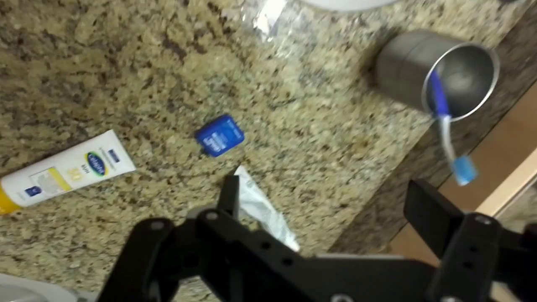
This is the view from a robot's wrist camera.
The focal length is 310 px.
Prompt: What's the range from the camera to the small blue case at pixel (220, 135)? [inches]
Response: 14.9 inches

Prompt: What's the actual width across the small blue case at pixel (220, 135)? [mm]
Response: 52 millimeters

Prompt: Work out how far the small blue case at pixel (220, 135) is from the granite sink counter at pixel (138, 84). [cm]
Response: 10.9 centimeters

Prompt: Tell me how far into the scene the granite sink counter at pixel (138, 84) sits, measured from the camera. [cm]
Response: 35.0 centimeters

